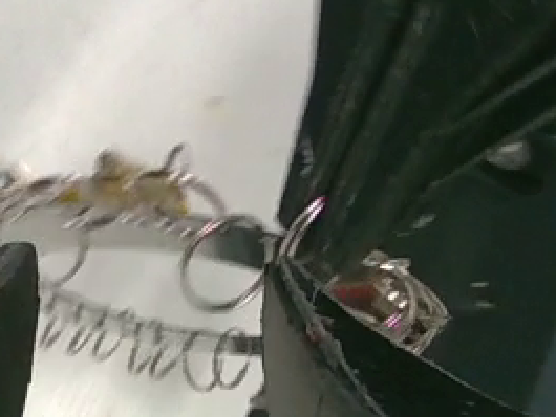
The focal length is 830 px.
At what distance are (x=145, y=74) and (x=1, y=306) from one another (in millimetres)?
359

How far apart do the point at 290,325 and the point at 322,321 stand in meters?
0.01

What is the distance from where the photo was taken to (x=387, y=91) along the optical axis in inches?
5.93

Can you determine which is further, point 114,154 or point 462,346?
point 462,346

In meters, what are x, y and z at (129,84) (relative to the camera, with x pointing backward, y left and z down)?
(-0.459, 0.084, -0.070)

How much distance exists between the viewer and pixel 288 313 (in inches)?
4.74

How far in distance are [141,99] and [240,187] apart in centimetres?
7.6

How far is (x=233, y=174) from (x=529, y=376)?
9.01 inches

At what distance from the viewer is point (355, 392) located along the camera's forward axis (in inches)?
3.38

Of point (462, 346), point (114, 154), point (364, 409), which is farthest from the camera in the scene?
point (462, 346)

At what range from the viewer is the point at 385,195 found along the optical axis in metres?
0.16

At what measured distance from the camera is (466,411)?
8.2cm

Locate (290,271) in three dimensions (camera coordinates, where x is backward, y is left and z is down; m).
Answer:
(-0.132, -0.002, 0.010)

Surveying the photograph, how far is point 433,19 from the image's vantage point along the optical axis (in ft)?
0.46

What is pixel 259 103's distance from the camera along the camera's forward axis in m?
0.49

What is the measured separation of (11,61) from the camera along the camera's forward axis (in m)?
0.43

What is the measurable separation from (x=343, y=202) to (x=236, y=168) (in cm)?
31.6

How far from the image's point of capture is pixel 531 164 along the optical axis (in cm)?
57.2

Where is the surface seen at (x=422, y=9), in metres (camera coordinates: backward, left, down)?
(-0.141, -0.024, -0.034)

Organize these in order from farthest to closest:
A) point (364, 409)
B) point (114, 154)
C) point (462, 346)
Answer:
point (462, 346) → point (114, 154) → point (364, 409)

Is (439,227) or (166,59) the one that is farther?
(439,227)

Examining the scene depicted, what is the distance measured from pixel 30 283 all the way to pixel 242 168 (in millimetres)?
340

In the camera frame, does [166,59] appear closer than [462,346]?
Yes
